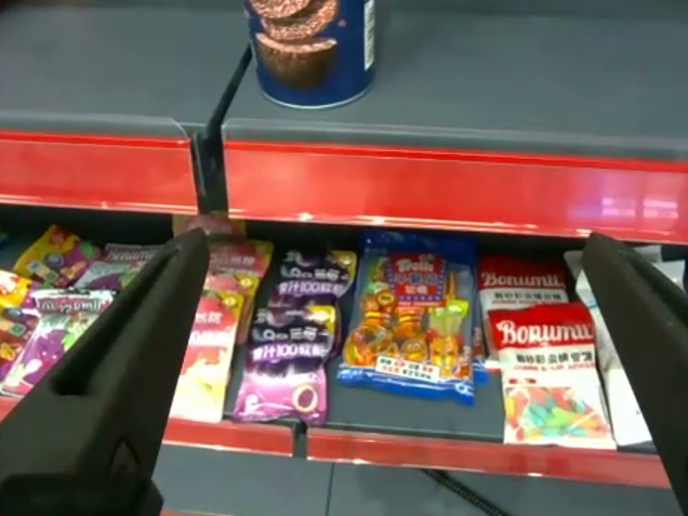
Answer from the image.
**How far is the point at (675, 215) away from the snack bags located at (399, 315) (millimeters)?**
402 millimeters or so.

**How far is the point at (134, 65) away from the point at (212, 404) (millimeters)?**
404 millimeters or so.

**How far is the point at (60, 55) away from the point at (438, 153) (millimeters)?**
246 millimeters or so.

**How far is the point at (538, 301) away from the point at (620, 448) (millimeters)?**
191 millimeters or so.

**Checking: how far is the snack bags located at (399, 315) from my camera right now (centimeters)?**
Around 61.3 centimeters.

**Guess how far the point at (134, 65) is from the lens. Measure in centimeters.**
Maybe 29.9 centimeters.

